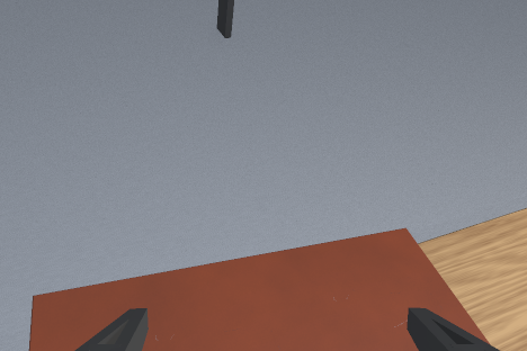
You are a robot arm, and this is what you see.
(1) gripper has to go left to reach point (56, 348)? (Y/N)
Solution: Y
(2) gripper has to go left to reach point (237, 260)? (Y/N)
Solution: Y
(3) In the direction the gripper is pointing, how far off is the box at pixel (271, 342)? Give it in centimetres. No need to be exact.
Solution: 10 cm
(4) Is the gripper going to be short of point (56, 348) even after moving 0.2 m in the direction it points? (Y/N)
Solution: N
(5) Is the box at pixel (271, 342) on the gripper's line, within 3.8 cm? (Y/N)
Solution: N
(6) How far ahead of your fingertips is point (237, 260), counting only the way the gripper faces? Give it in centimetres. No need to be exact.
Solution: 14 cm
